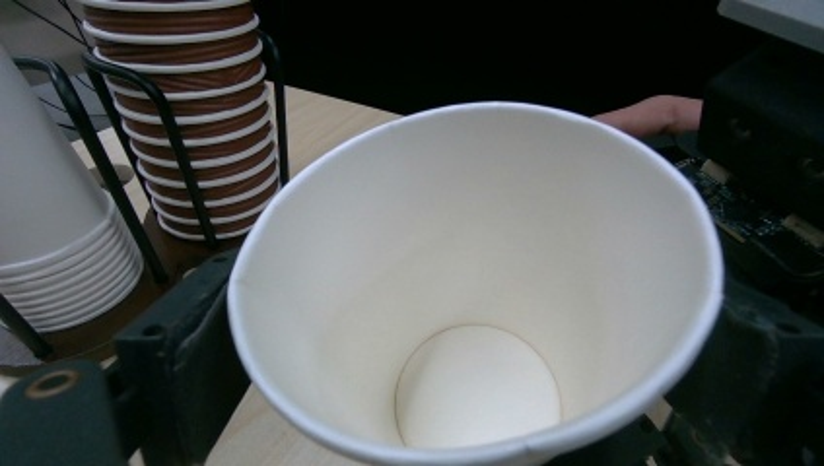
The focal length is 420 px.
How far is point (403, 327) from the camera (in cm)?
11.6
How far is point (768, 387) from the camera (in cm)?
5.6
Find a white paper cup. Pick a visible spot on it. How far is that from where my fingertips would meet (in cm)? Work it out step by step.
Where the fingertips would meet: at (447, 261), depth ≈ 11.4 cm
White paper cup: at (477, 282), depth ≈ 11.3 cm
Ahead = object depth - fingertip depth = 11.3 - 11.4 = -0.1 cm
Right of the fingertips ≈ 0.8 cm
Down from the fingertips ≈ 0.6 cm
Straight-line distance = √(ahead² + right² + down²) = √((-0.1)² + 0.8² + 0.6²) = 1.0 cm
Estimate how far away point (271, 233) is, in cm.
7.9
